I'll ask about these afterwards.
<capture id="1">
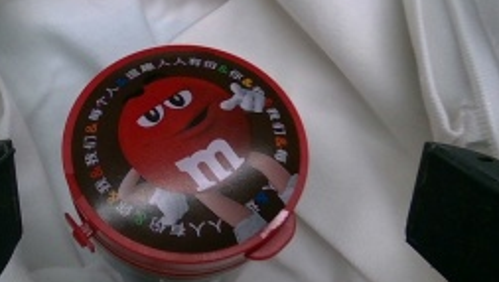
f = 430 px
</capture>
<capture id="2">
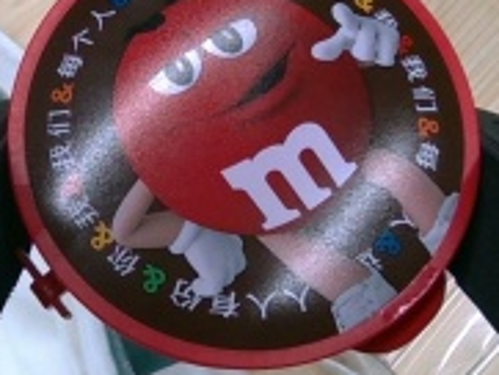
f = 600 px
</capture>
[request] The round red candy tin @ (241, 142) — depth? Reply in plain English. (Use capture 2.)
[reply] That's 8.8 centimetres.
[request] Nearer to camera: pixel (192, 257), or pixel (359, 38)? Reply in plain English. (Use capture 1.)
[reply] I'd say pixel (192, 257).
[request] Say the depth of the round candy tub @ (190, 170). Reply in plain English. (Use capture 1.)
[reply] 12.0 centimetres.
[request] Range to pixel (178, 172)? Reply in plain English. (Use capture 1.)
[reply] Depth: 11.9 centimetres.
